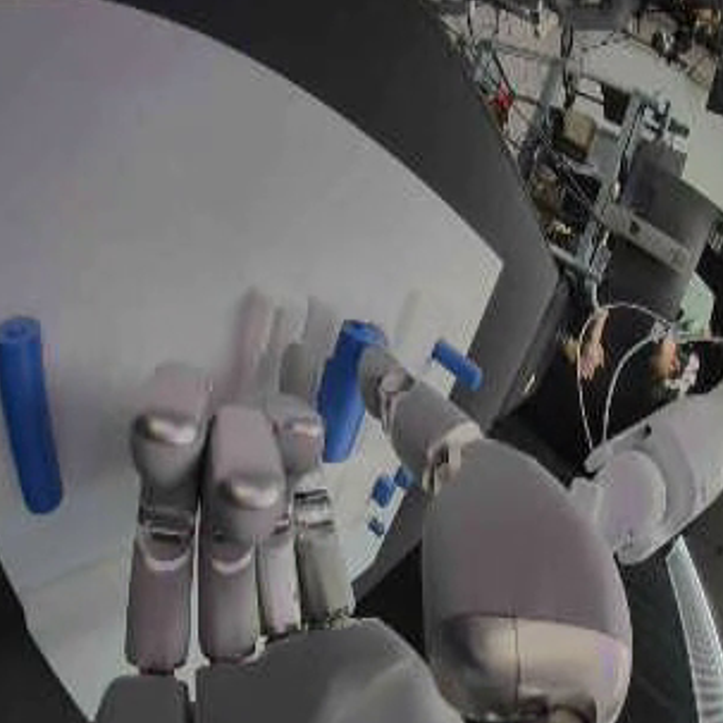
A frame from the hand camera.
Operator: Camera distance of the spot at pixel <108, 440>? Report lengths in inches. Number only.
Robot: 3.9
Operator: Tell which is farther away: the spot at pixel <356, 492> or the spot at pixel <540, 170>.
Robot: spot at pixel <540, 170>
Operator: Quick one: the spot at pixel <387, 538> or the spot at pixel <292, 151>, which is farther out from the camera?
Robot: spot at pixel <387, 538>
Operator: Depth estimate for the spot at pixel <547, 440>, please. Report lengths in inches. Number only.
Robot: 103.3
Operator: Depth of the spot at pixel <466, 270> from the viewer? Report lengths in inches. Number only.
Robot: 10.3
